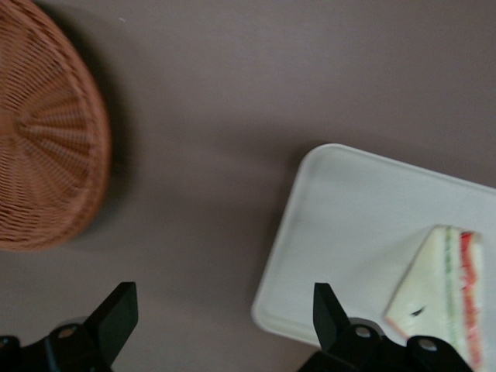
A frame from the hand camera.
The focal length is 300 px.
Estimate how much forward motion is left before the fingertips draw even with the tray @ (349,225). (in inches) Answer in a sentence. Moving straight along its axis, the tool tip reaches the level of the tray @ (349,225) after 7.5 in.
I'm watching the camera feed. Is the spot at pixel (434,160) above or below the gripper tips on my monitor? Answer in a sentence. In the frame, the spot at pixel (434,160) is above the gripper tips.
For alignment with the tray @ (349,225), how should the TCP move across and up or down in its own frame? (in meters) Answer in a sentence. In the gripper frame, pointing the fingers straight at the tray @ (349,225) calls for a shift of 0.131 m right and 0.021 m down.
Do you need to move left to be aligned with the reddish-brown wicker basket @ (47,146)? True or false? true
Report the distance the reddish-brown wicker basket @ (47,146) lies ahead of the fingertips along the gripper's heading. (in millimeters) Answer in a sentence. Along the tool axis, the reddish-brown wicker basket @ (47,146) sits beyond the tool tip by 205 mm.
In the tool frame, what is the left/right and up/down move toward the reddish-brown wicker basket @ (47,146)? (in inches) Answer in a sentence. The sideways and vertical offset from the gripper's axis to the reddish-brown wicker basket @ (47,146) is 8.9 in left and 2.8 in up.
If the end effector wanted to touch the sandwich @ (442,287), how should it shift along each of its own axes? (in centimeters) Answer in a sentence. The TCP reaches the sandwich @ (442,287) after a tool-frame translation of 25.0 cm right, 10.0 cm down and 18.9 cm forward.
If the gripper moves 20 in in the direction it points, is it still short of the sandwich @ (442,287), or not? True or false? false
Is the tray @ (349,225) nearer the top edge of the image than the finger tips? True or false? True.
